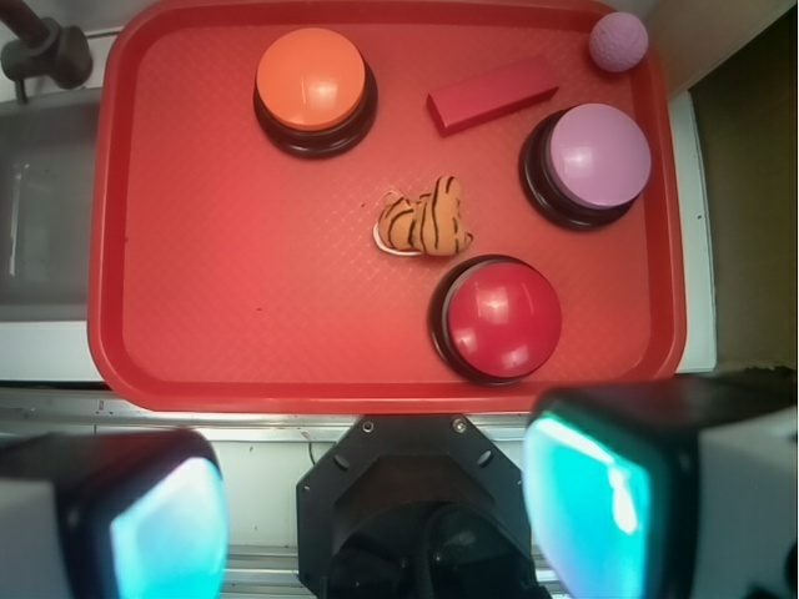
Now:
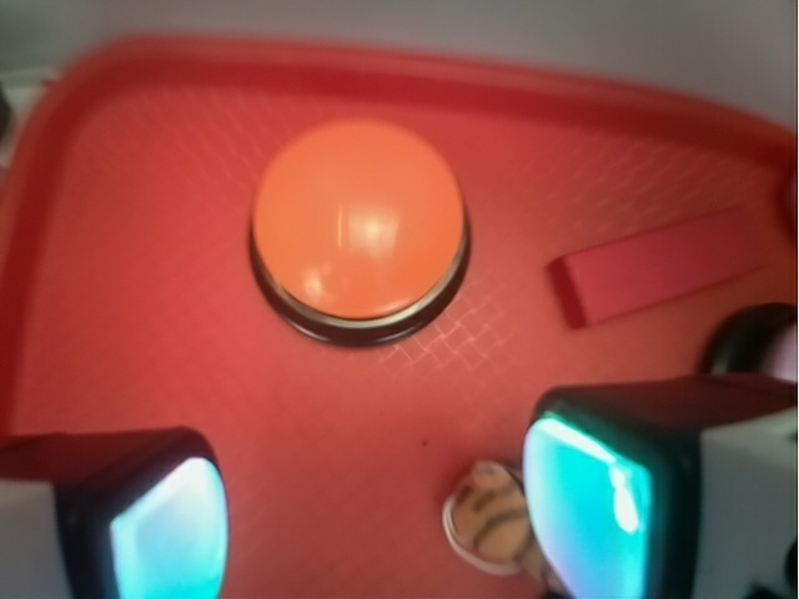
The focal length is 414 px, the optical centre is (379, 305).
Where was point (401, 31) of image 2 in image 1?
out of view
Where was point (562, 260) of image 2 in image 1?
[429, 96]
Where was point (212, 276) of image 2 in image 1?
[235, 130]
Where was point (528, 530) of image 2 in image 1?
[412, 220]
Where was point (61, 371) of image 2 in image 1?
[155, 192]
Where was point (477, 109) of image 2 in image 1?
[378, 20]
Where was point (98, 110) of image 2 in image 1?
[154, 47]
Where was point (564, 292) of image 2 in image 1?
[434, 115]
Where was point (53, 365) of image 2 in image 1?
[149, 190]
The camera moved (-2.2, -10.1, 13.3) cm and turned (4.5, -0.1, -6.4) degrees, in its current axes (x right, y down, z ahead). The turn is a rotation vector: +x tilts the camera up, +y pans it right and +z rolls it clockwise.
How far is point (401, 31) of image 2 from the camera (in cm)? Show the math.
In image 1: out of view, so can't triangulate
Depth ≈ 18.5 cm
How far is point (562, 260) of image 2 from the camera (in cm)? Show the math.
In image 1: (429, 96)
Lens distortion: small
Without the rotation = (429, 96) rotated by (-4.5, 0.1, 6.4) degrees = (448, 142)
Shift in y = 142 - 260 = -118 px
Pixels from centre = 142 - 305 = -163 px
Depth = (focal length × move down - pixels from centre × move ahead) / shift = (414 × (-10.1) - (-163) × 13.3) / (-118) = (-4181.4 - (-2167.9)) / (-118) = -2013.5 / (-118) = 17.1 cm
